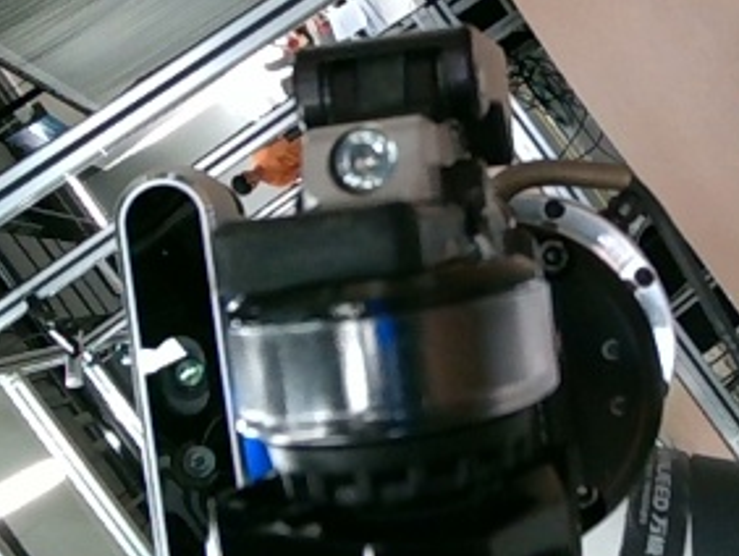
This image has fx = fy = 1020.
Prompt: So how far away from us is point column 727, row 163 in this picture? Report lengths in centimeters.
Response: ~94.2 centimeters.

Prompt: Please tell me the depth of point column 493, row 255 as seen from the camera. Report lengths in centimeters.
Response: ~13.8 centimeters.

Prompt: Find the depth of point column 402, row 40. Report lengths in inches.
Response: ~5.7 inches.

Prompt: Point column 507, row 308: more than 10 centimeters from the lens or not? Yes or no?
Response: Yes.

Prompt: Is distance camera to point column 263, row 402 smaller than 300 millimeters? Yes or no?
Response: Yes.

